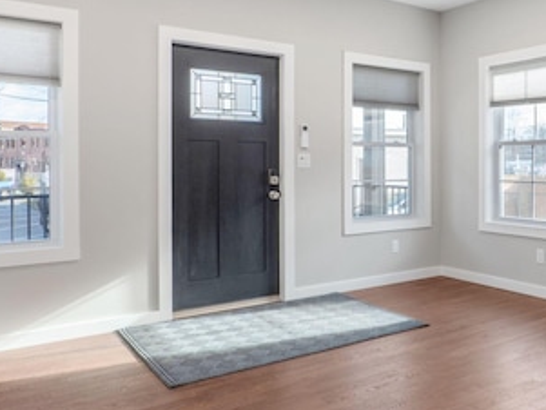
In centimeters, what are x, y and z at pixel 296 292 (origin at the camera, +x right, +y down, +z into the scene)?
(23, 75, 510)

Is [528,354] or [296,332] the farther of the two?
[296,332]

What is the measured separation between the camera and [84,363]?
3773 mm

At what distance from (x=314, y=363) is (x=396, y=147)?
2865 mm

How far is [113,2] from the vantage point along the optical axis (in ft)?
13.9

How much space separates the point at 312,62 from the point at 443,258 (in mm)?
2484

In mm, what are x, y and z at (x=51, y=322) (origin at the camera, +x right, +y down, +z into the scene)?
(-1412, 752, 4226)

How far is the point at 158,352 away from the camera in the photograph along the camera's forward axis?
385 cm

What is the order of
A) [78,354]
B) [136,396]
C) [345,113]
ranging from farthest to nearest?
[345,113] → [78,354] → [136,396]

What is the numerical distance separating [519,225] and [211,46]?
3.11 meters

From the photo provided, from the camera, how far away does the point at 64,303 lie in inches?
167

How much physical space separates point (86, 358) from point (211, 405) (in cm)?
115

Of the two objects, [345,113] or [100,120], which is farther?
[345,113]

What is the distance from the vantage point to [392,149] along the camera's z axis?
574 centimetres

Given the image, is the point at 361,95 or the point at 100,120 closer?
the point at 100,120

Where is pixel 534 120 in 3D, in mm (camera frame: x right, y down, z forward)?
(2382, -764, 4858)

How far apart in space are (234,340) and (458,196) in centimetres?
283

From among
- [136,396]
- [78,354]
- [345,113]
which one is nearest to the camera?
[136,396]

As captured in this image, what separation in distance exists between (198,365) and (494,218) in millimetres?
3187

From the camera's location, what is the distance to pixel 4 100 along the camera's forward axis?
13.4ft

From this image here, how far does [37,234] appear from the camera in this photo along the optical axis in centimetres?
429

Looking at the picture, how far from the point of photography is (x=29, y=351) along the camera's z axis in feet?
13.4

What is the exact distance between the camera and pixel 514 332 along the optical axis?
3.86 meters
